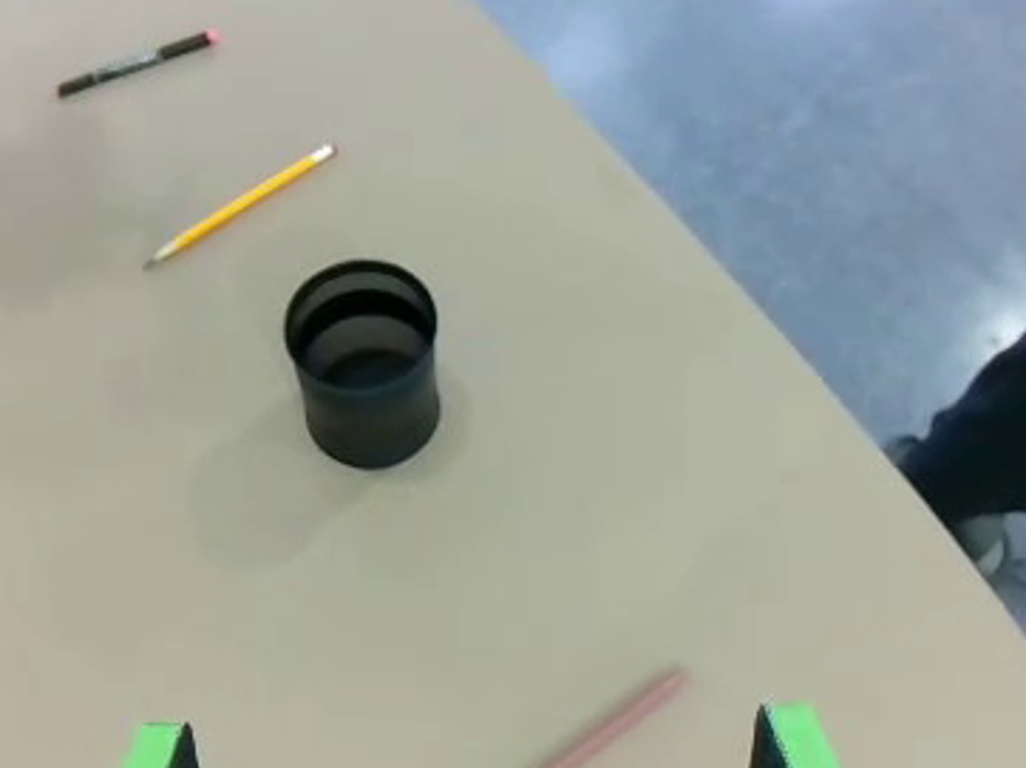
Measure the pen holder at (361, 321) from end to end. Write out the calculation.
Physical span: about 11.8 cm
Opposite edges: (358, 261), (364, 465)
Span in the image = sqrt((364 - 358)^2 + (465 - 261)^2) = 204 px
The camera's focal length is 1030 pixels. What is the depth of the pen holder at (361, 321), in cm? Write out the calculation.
Depth = focal length * physical span / span in the image = 1030 * 11.8 / 204 = 59.6 cm
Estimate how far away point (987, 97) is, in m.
2.021
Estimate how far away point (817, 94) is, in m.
1.999
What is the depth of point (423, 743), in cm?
54.1
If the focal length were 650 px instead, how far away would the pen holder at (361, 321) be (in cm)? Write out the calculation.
Depth = focal length * physical span / span in the image = 650 * 11.8 / 204 = 37.6 cm
